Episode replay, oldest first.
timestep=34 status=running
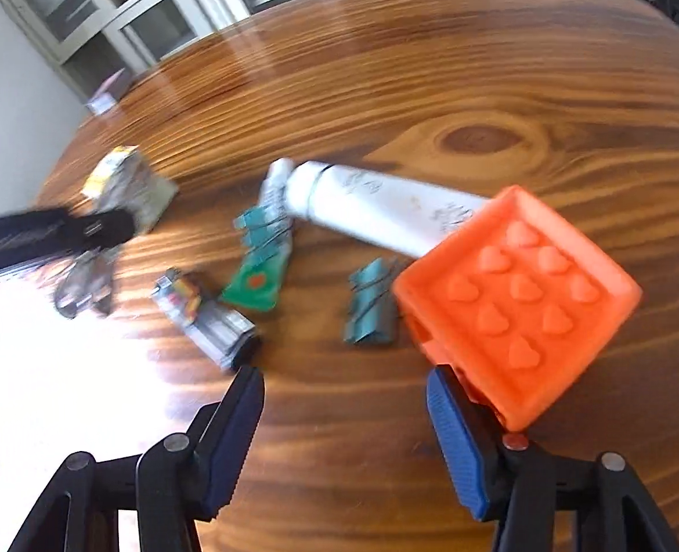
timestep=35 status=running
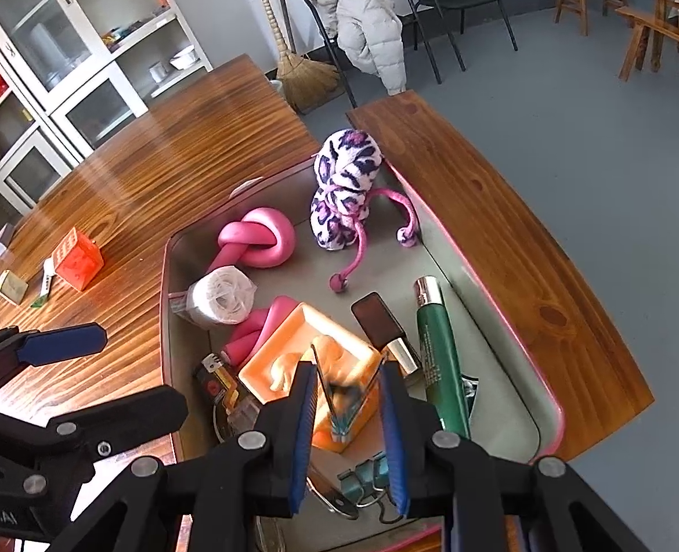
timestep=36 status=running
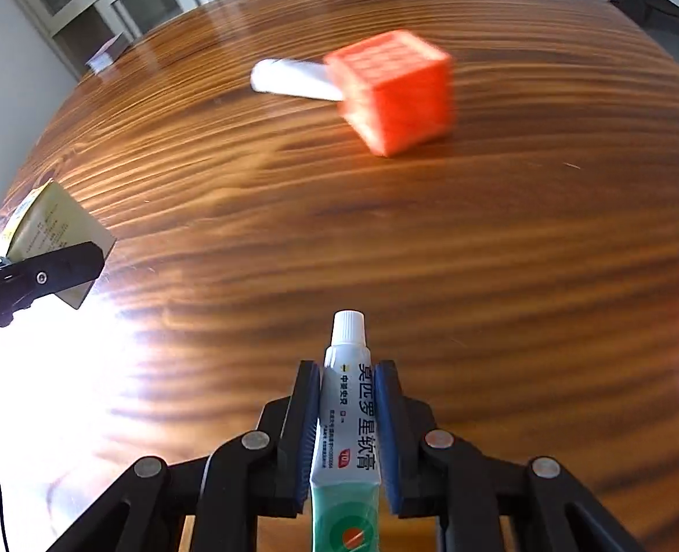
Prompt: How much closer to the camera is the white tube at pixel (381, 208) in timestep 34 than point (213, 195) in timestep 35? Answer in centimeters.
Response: 21.9 cm

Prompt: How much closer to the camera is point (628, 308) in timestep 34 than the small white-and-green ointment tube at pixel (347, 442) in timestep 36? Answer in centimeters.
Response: 3.1 cm

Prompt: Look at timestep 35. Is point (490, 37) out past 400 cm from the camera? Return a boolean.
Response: False

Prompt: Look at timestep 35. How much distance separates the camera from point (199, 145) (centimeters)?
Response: Around 46.9 cm

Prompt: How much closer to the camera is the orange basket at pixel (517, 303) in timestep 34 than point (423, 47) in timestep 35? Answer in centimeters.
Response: 184.1 cm

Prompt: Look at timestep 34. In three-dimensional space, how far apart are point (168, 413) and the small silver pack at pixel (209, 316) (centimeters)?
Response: Around 5.8 cm

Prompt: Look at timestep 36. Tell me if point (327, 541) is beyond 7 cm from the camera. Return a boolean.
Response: True

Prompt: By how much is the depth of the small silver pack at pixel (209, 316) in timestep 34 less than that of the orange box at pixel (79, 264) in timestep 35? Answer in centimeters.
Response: 19.1 cm

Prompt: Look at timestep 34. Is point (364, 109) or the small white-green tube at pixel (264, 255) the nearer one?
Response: The small white-green tube at pixel (264, 255)

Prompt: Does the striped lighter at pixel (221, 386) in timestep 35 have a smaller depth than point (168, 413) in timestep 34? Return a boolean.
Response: False

